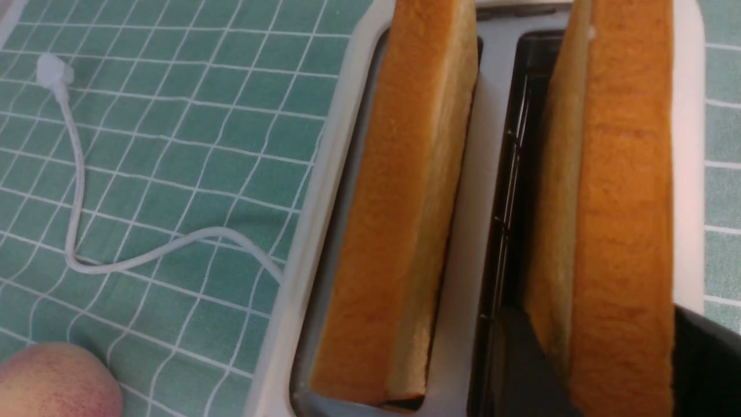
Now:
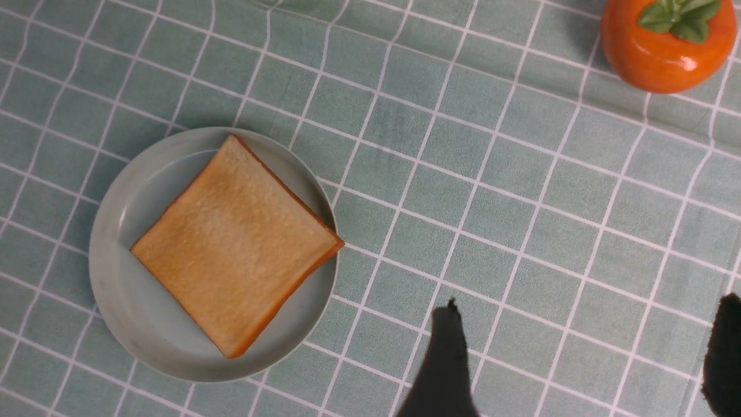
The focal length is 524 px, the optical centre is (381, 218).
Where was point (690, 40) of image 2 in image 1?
out of view
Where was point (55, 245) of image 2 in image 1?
out of view
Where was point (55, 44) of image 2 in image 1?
out of view
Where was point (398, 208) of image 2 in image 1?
out of view
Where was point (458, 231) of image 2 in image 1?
out of view
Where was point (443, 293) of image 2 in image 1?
out of view
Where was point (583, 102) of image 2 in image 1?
out of view
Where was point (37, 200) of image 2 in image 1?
out of view
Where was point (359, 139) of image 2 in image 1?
out of view
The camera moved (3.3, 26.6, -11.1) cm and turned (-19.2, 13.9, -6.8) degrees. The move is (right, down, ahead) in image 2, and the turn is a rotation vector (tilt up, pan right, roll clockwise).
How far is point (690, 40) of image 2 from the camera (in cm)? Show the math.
Same point in image 1: out of view, so can't triangulate
Depth: about 33.5 cm
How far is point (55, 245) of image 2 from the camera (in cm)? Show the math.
Same point in image 1: out of view, so can't triangulate
Depth: about 41.4 cm
